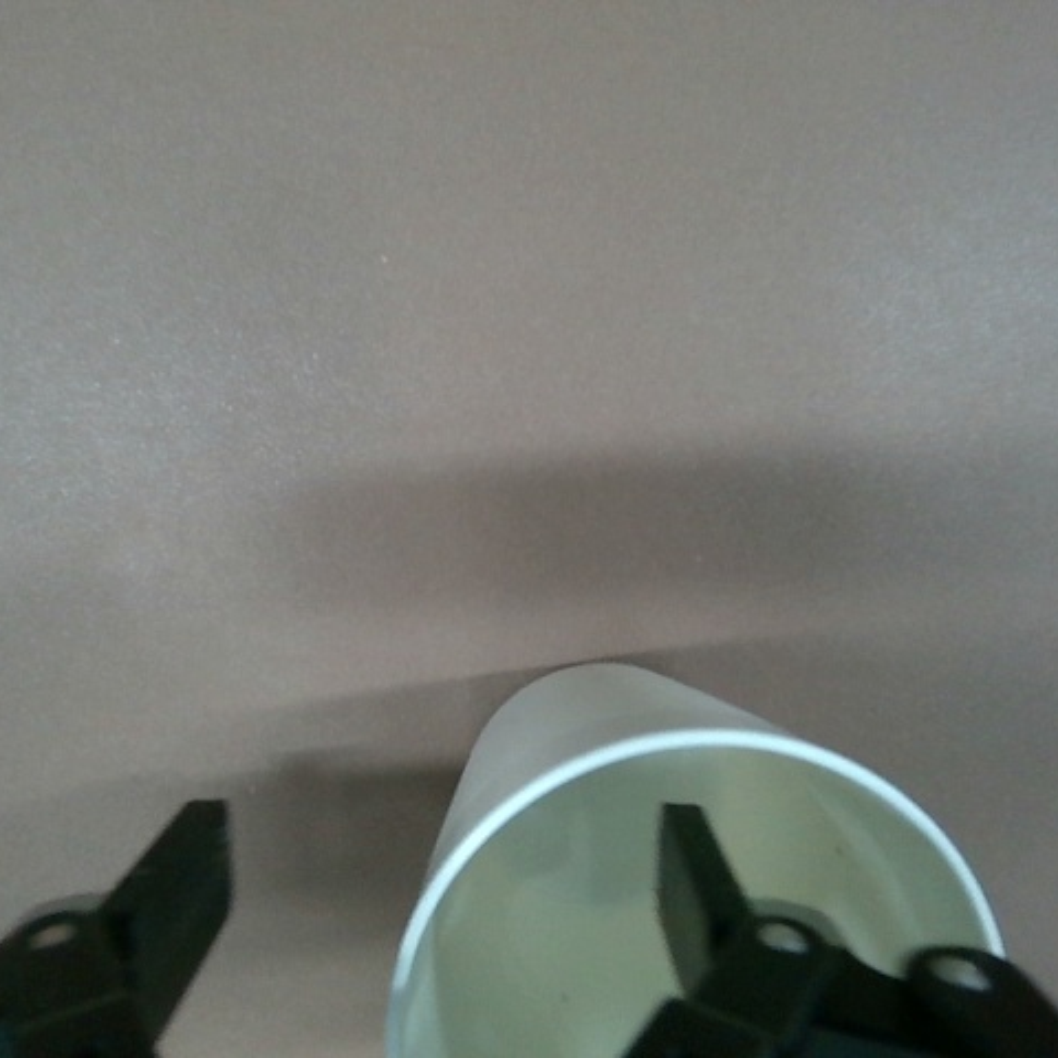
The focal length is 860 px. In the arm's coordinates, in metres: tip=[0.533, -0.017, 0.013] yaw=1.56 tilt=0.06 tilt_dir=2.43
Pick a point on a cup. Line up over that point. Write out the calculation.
Cup: at (530, 953)
Going straight down, the gripper lands at: (442, 861)
Error right in the picture ≈ 0.017 m
Error up in the picture ≈ -0.025 m
Picture right, in the arm's axes = (cos(yaw), sin(yaw)) = (cos(1.56), sin(1.56)) = (0.011, 1.000)
Picture up, in the arm's axes = (-sin(yaw), cos(yaw)) = (-1.000, 0.011)
Move = error right × picture right + error up × picture up = 0.017 × (0.011, 1.000) + (-0.025) × (-1.000, 0.011) = (0.025, 0.017) m
Target = tip + move = (0.533, -0.017) + (0.025, 0.017) = (0.558, 0.000) m
Length of the move = √(0.025² + 0.017²) = 0.030 m
Lined up already (within 0.02 m)? 0.030 ≥ 0.02, so no
